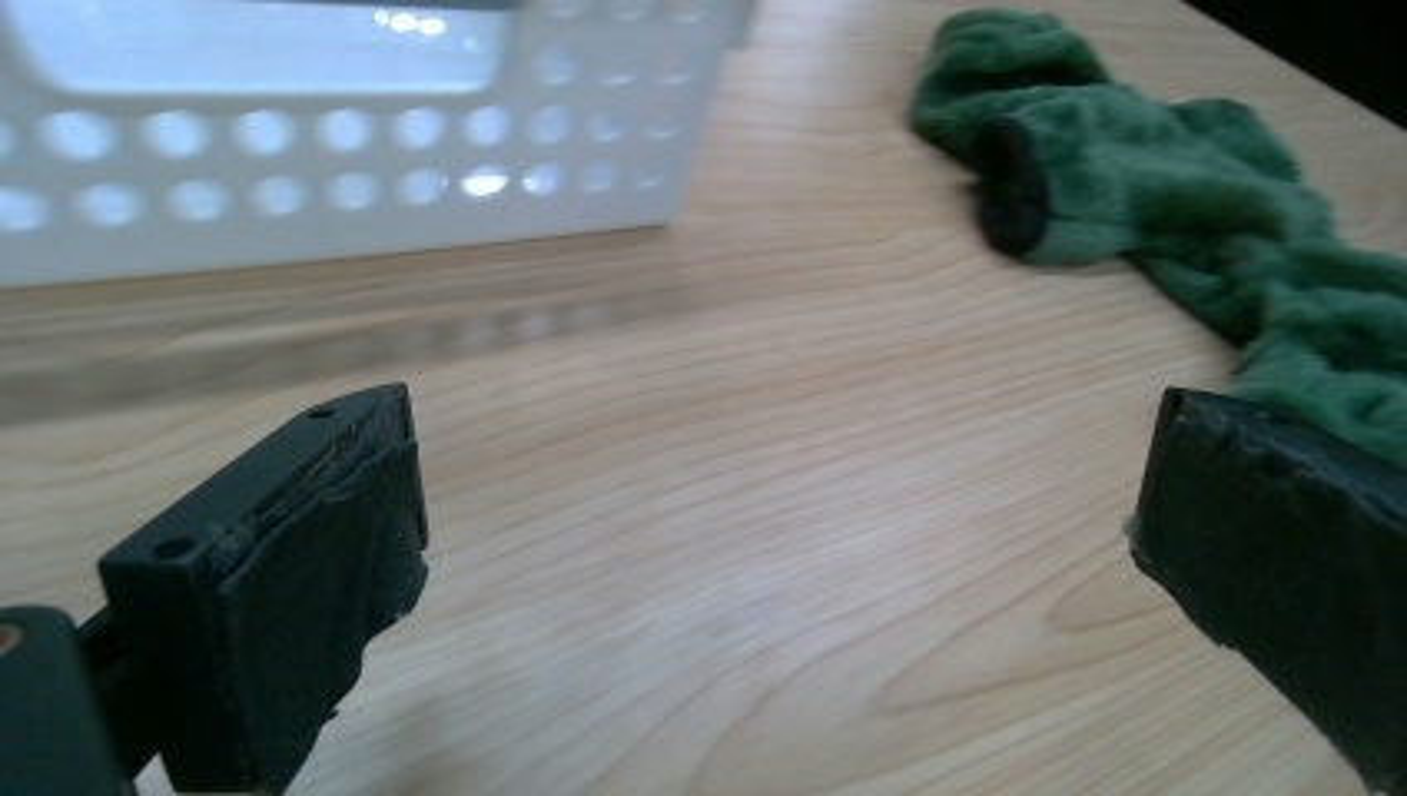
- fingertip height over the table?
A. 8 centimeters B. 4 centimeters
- B
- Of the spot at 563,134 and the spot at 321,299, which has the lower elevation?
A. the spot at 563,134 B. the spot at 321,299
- B
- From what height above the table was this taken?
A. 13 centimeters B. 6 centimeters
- A
